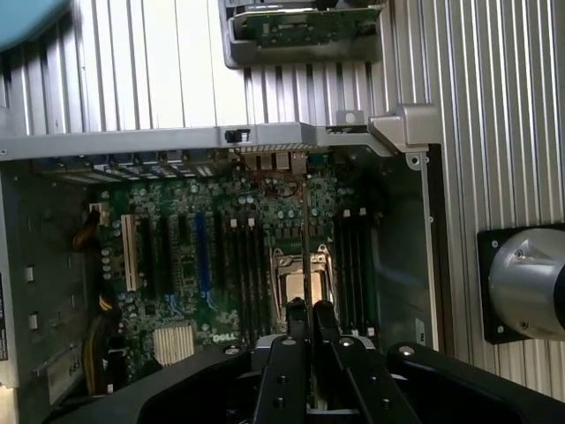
<question>Could you estimate how far point column 97, row 251 is from the camera?
a. 212 millimeters
b. 717 millimeters
c. 390 millimeters</question>
<answer>c.</answer>
<question>Distance from point column 370, row 405 to point column 470, row 135?
a. 491 millimeters
b. 798 millimeters
c. 2110 millimeters
d. 1298 millimeters</question>
<answer>a.</answer>
<question>the depth at point column 434, row 289?
a. 525 millimeters
b. 291 millimeters
c. 946 millimeters</question>
<answer>b.</answer>
<question>From the camera's viewpoint, is point column 370, row 405 closer in than point column 470, row 135?
a. No
b. Yes</question>
<answer>b.</answer>
<question>In this picture, how far from the camera is point column 56, row 41?
a. 404 millimeters
b. 839 millimeters
c. 3617 millimeters
d. 1742 millimeters</question>
<answer>a.</answer>
<question>distance camera point column 196, row 246
a. 411 millimeters
b. 216 millimeters</question>
<answer>a.</answer>
